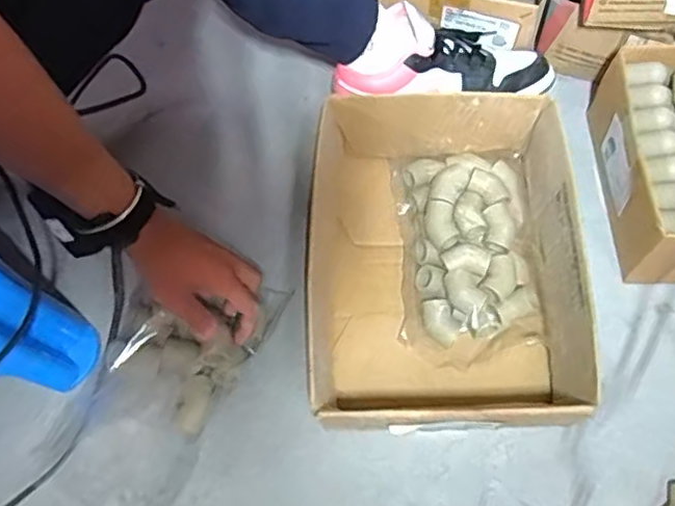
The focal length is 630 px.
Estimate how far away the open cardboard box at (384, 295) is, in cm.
59.7
